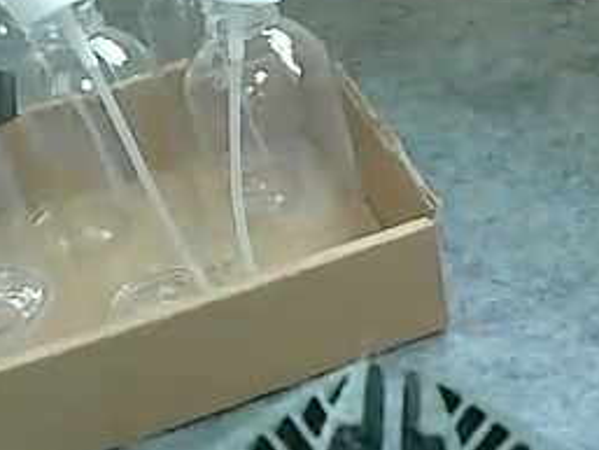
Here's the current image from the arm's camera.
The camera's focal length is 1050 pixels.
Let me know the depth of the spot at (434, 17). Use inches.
About 19.2 inches

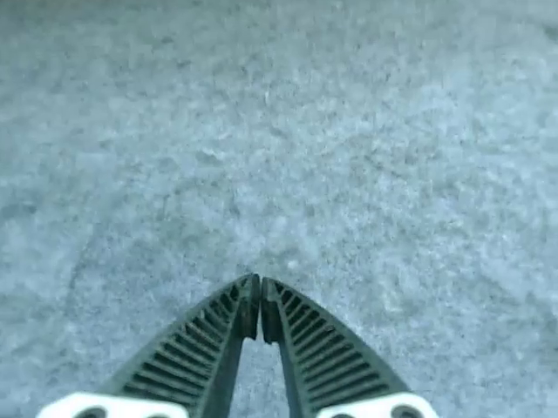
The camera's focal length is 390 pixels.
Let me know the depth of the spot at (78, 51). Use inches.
About 10.3 inches

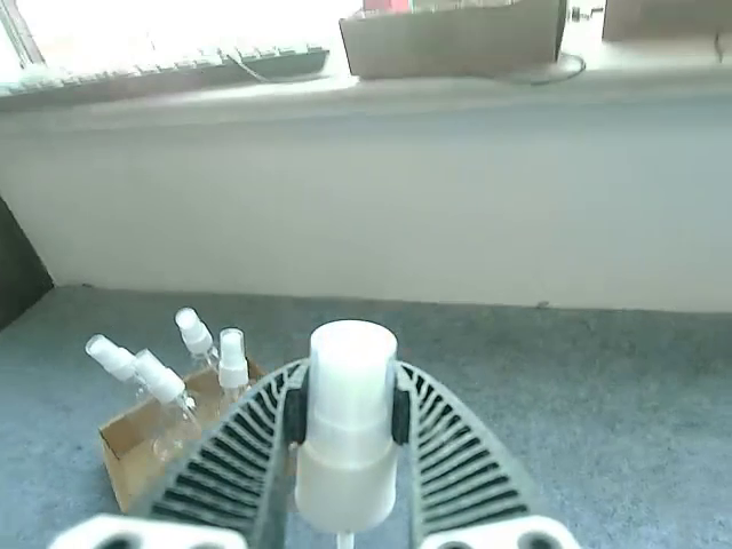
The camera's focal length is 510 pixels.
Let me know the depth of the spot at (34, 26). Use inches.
About 30.5 inches

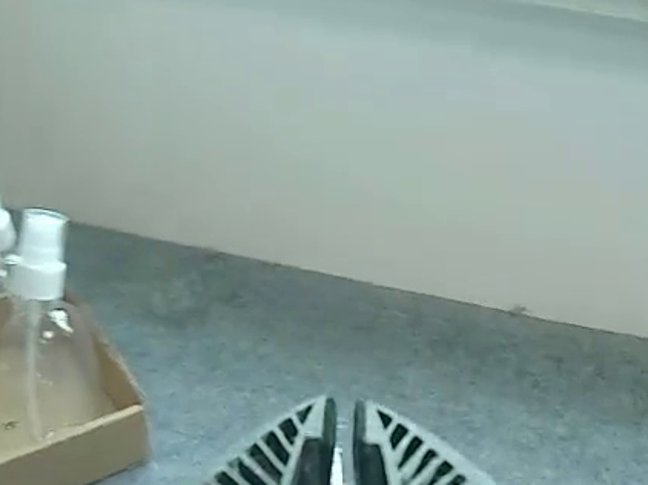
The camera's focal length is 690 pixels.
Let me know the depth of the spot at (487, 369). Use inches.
About 18.5 inches

